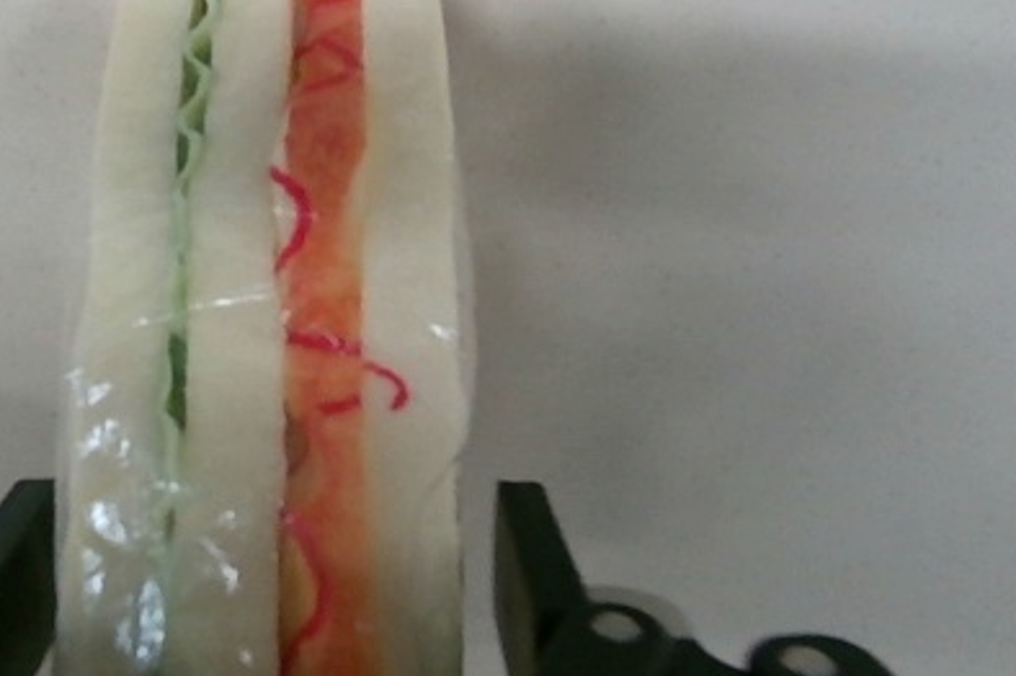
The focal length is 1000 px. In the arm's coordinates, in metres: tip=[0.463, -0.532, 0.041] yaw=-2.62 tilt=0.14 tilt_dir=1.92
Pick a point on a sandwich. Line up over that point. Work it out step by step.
Sandwich: at (264, 416)
Going straight down, the gripper lands at: (302, 401)
Gap right in the picture ≈ 0.002 m
Gap up in the picture ≈ 0.037 m
Picture right, in the arm's axes = (cos(yaw), sin(yaw)) = (cos(-2.62), sin(-2.62)) = (-0.867, -0.498)
Picture up, in the arm's axes = (-sin(yaw), cos(yaw)) = (0.498, -0.867)
Move = gap right * picture right + gap up * picture up = 0.002 * (-0.867, -0.498) + 0.037 * (0.498, -0.867) = (0.017, -0.033) m
Target = tip + move = (0.463, -0.532) + (0.017, -0.033) = (0.480, -0.565) m
Distance to move = sqrt(0.017^2 + (-0.033)^2) = 0.037 m
Already lined up (within 0.02 m)? 0.037 >= 0.02, so no
